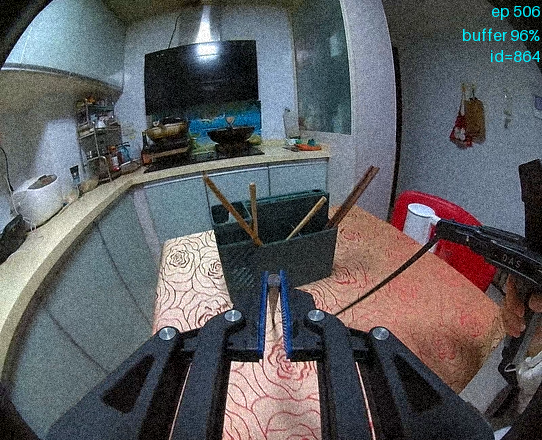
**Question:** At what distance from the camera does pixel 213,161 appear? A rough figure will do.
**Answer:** Looks like 111 centimetres.

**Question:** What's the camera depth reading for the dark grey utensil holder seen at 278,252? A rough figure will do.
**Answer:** 33 centimetres, roughly.

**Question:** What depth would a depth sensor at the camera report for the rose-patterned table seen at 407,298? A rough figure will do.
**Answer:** Somewhere near 32 centimetres.

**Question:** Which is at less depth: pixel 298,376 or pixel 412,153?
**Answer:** Going with pixel 298,376.

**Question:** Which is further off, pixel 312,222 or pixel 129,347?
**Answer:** Pixel 129,347, it's more distant.

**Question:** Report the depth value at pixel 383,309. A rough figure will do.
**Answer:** Roughly 31 centimetres.

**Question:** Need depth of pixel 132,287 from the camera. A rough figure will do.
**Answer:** 82 centimetres, roughly.

